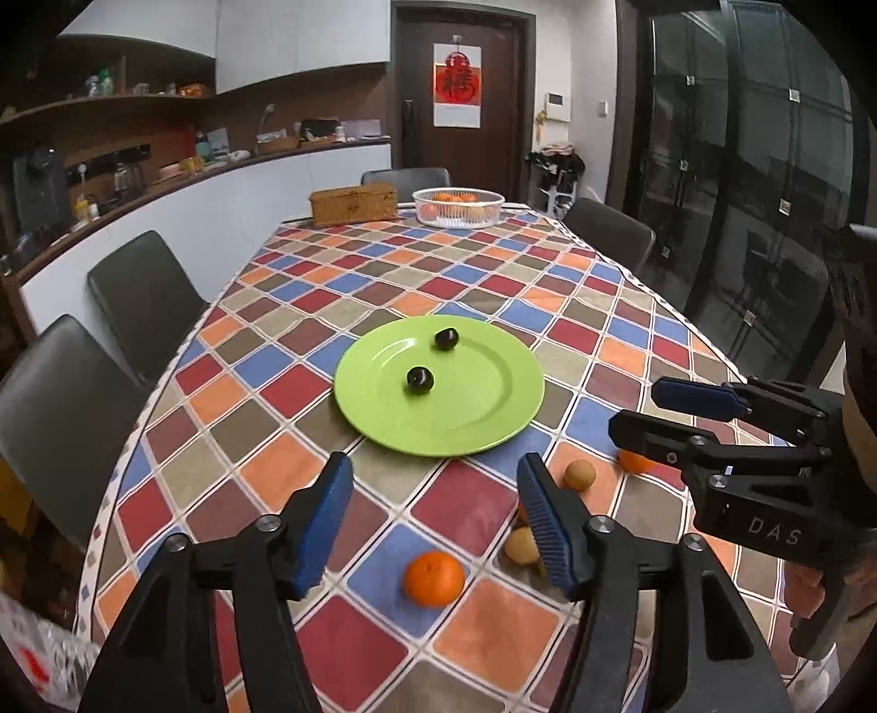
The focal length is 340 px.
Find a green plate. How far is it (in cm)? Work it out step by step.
Position in the image: (485, 394)
Edges: (334, 386), (543, 386)
Size in the image = 543 − 334 = 209 px
Real size ≈ 21.5 cm
Distance from the camera = focal length × real size / size in the image = 340 × 21.5 / 209 = 35.0 cm
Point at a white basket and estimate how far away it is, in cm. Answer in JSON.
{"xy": [437, 214], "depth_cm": 82.1}
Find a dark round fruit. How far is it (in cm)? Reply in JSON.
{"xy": [418, 379], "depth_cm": 33.8}
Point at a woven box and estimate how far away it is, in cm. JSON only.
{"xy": [357, 204], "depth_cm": 86.0}
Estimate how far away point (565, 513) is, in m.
0.085
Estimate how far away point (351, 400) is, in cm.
32.3
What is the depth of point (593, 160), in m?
1.649
